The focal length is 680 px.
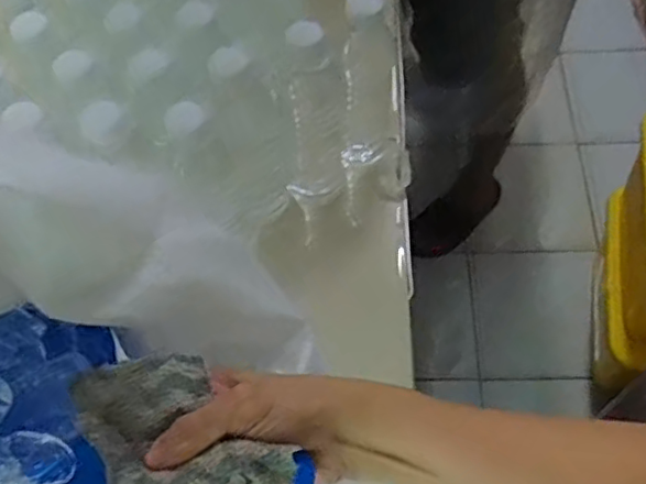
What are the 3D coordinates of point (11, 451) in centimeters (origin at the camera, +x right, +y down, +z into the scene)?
(-16.4, 11.0, 36.1)

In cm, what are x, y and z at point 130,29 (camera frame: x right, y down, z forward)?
(-16.5, -18.2, 59.4)

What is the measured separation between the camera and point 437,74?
4.424 ft

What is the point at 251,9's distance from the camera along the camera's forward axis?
638mm

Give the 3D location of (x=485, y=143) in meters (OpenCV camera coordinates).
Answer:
(0.354, -0.214, 1.481)

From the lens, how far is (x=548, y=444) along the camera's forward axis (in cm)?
33.2

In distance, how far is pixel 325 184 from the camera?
794mm

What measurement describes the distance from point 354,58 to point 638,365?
3.092 ft

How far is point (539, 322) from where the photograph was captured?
1680mm

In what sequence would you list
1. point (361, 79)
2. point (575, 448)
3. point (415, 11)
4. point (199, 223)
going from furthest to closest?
point (415, 11) → point (361, 79) → point (199, 223) → point (575, 448)

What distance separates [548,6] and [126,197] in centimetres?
109.8

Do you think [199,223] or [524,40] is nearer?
[199,223]

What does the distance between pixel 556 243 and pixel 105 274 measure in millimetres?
1635

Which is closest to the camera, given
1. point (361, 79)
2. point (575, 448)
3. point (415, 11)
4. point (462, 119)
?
point (575, 448)

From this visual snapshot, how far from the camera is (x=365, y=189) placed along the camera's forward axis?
755 millimetres

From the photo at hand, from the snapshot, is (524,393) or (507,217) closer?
(524,393)

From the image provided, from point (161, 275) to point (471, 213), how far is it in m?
1.352

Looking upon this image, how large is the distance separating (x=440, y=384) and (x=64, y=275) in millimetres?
1316

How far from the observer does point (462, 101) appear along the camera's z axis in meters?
1.400

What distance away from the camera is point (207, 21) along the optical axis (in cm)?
58.5

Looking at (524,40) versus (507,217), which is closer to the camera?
(524,40)

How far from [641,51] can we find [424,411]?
212.3 cm

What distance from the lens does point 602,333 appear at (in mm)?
1439
